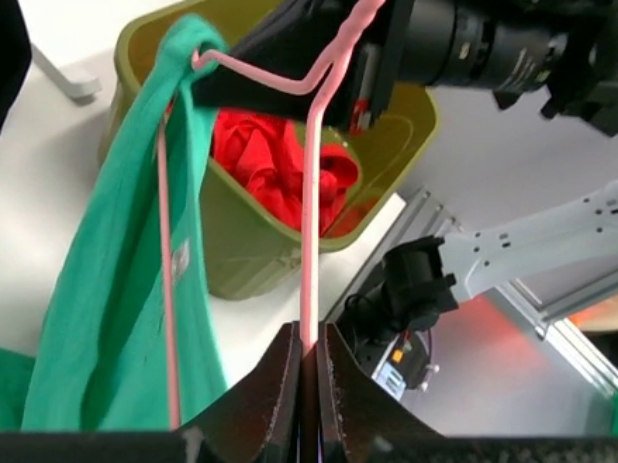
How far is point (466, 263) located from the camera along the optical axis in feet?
1.88

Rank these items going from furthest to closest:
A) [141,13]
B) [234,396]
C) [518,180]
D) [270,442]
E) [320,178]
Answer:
[518,180] → [141,13] → [320,178] → [234,396] → [270,442]

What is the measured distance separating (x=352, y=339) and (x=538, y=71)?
16.21 inches

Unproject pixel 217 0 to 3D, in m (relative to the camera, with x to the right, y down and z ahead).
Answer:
(-0.096, -0.241, 0.594)

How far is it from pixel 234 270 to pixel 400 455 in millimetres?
512

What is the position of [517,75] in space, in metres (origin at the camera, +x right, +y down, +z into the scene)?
(0.119, -0.089, 0.318)

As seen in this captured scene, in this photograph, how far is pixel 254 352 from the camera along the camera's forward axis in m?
0.59

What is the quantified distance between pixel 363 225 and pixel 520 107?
38.7 centimetres

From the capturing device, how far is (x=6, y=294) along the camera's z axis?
478 mm

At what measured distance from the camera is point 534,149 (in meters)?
0.80

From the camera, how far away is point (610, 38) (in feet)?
0.99

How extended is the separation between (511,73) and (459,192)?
593mm

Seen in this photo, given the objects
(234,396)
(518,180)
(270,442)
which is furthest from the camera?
(518,180)

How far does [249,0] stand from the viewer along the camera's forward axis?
26.09 inches

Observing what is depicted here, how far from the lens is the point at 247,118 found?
596 millimetres

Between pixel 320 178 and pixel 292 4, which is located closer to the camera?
pixel 292 4

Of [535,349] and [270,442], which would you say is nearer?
[270,442]

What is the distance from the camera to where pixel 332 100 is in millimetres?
313

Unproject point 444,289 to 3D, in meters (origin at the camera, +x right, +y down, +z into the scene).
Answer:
(0.140, 0.060, 0.566)

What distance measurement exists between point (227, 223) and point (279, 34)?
0.22 metres

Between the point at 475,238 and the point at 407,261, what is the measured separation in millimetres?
74

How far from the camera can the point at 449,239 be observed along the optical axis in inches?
23.35

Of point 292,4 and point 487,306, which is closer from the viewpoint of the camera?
point 292,4
